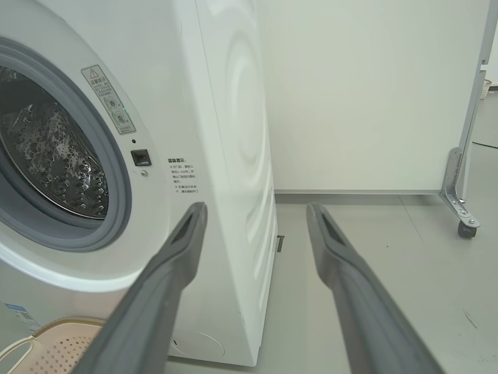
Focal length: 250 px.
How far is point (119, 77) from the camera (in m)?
0.260
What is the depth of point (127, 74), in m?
0.257
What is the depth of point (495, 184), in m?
0.988
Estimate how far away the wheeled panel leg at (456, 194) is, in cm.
80.9
